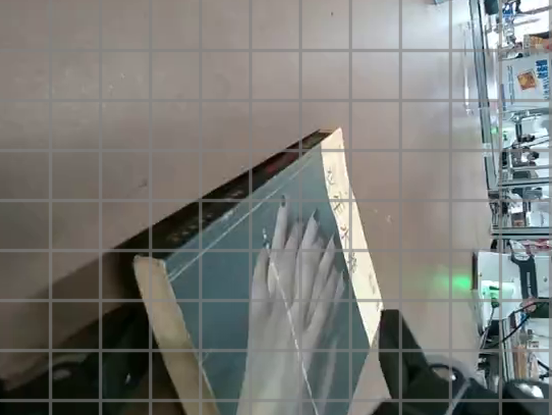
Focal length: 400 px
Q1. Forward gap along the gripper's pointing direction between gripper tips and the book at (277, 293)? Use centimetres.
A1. 3.4 centimetres

